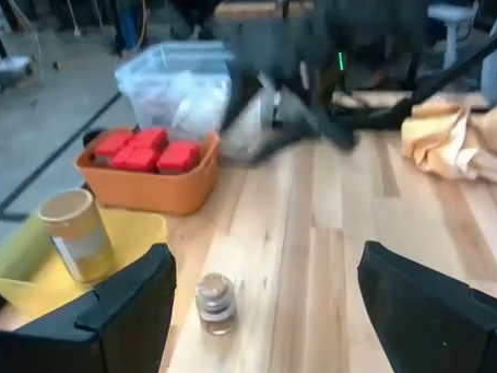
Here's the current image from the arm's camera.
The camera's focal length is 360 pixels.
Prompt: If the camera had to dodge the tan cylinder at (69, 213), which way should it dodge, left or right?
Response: Right

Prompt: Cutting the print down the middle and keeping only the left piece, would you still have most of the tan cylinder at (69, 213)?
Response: Yes

